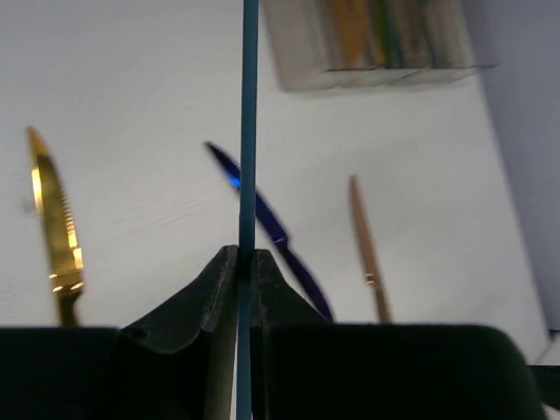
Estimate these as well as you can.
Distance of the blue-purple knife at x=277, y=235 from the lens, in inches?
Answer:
15.0 inches.
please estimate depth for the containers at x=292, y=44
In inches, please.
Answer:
15.5 inches.
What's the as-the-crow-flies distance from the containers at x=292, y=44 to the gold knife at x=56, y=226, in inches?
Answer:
10.4 inches.
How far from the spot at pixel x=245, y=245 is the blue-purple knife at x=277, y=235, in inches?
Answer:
9.6 inches.
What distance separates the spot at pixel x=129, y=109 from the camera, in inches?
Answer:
12.3 inches.
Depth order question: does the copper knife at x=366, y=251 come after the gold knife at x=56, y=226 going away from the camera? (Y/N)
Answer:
Y.
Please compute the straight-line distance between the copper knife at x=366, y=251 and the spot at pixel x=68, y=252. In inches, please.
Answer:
11.5 inches.
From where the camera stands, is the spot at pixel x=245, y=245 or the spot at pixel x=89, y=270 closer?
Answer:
The spot at pixel x=245, y=245.
